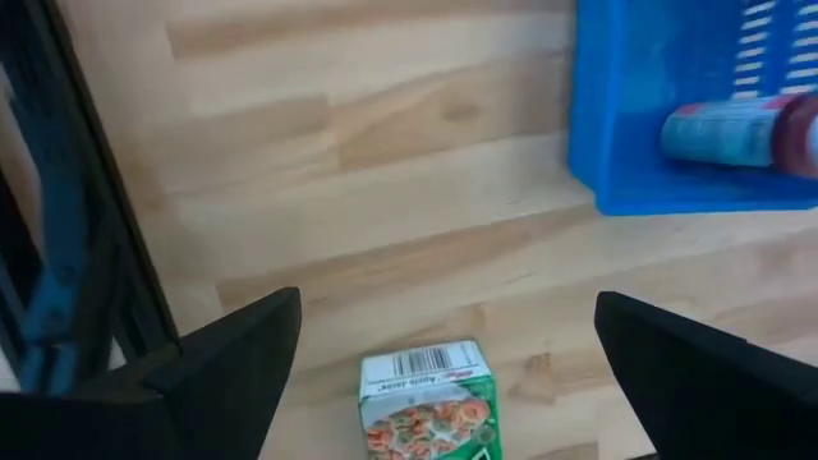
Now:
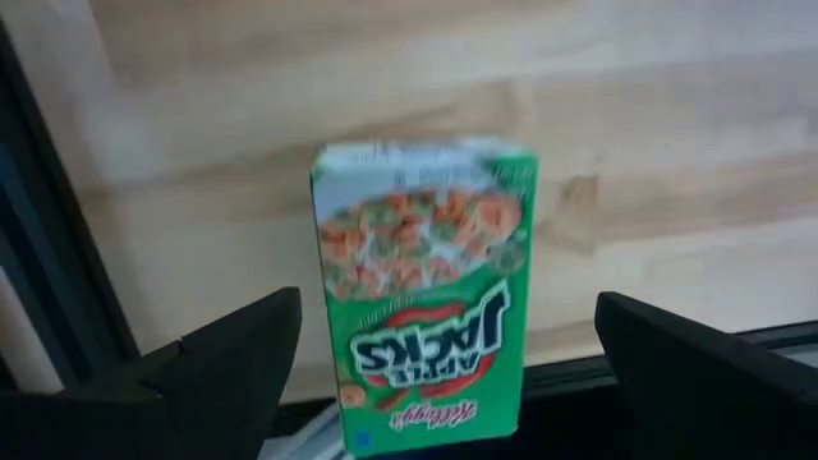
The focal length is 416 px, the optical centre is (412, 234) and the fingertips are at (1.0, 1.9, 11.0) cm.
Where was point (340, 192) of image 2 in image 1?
[377, 411]
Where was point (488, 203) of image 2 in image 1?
[467, 406]
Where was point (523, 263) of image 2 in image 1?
[495, 436]
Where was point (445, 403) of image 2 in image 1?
out of view
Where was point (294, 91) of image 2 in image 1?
[340, 327]
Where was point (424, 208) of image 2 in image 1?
[428, 413]
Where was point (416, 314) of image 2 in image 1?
out of view
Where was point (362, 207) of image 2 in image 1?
[390, 417]
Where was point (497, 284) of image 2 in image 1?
[480, 450]
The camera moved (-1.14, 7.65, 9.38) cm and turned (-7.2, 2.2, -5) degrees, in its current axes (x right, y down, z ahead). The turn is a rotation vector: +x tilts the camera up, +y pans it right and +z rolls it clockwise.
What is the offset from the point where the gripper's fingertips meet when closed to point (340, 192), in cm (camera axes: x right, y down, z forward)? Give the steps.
In image 1: (377, 411)
Lens distortion: small
Without the rotation = (377, 411) rotated by (7.2, -2.2, 5) degrees = (350, 349)
Parallax in y = 349 - 192 = 157 px
Pixels from centre = 349 - 234 = 115 px
Depth = (focal length * move down - pixels from centre * move ahead) / parallax = (416 * 7.65 - 115 * 9.38) / 157 = (3182.4 - 1078.7) / 157 = 2103.7 / 157 = 13.4 cm
Right of the camera = (x - centre x) * depth / focal length = (340 - 412) * 13.4 / 416 = -2.3 cm
Down from the camera = (y - centre y) * depth / focal length = (192 - 234) * 13.4 / 416 = -1.4 cm
Offset = (right, down, depth) - fingertips = (-2.3, -1.4, 13.4) - (1.0, 1.9, 11.0) = (-3.3, -3.3, 2.4) cm
Would closing now pinch that exact spot? no
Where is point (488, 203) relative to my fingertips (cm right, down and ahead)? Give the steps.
In image 1: (467, 406)
Lens distortion: small
Without the rotation = (467, 406) rotated by (7.2, -2.2, 5) degrees = (437, 350)
Parallax in y = 350 - 203 = 147 px
Pixels from centre = 350 - 234 = 116 px
Depth = (focal length * move down - pixels from centre * move ahead) / parallax = (416 * 7.65 - 116 * 9.38) / 147 = (3182.4 - 1088.08) / 147 = 2094.32 / 147 = 14.2 cm
Right of the camera = (x - centre x) * depth / focal length = (488 - 412) * 14.2 / 416 = 2.6 cm
Down from the camera = (y - centre y) * depth / focal length = (203 - 234) * 14.2 / 416 = -1.1 cm
Offset = (right, down, depth) - fingertips = (2.6, -1.1, 14.2) - (1.0, 1.9, 11.0) = (1.6, -3.0, 3.2) cm
Would closing now pinch that exact spot? no
